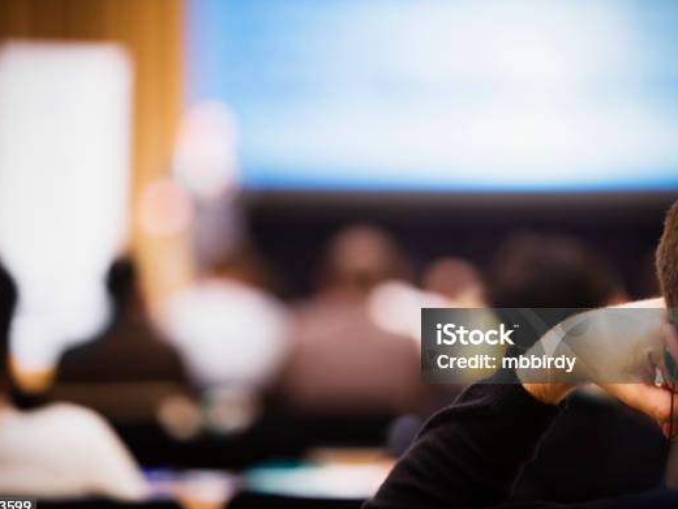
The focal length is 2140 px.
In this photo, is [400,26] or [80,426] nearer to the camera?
[80,426]

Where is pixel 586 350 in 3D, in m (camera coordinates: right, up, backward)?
(0.25, -0.10, -2.16)

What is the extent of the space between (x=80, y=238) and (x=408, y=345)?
5.54 meters

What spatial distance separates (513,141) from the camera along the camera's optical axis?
1146 centimetres

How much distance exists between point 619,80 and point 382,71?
1276 mm

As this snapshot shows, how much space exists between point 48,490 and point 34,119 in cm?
877

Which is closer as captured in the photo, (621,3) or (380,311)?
(380,311)

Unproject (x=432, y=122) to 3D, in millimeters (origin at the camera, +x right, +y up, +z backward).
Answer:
(502, 712, -11530)

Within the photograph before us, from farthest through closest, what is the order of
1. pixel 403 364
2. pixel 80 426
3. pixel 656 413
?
1. pixel 403 364
2. pixel 80 426
3. pixel 656 413

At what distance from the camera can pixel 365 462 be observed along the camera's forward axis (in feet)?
14.5

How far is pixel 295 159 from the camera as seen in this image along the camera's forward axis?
11697 mm

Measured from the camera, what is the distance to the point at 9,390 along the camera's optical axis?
3510 mm

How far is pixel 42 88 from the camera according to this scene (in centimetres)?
1193

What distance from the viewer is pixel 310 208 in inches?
465

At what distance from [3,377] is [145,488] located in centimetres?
46

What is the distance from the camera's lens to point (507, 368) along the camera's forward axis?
2196mm

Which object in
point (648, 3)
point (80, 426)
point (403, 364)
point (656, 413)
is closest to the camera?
point (656, 413)

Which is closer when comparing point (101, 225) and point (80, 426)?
point (80, 426)

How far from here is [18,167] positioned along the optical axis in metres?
11.9

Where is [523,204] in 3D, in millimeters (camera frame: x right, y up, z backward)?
(1029, 280, -11941)

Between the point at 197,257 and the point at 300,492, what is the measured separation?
868cm

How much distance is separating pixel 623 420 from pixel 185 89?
866 cm

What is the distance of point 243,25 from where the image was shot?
11473 mm
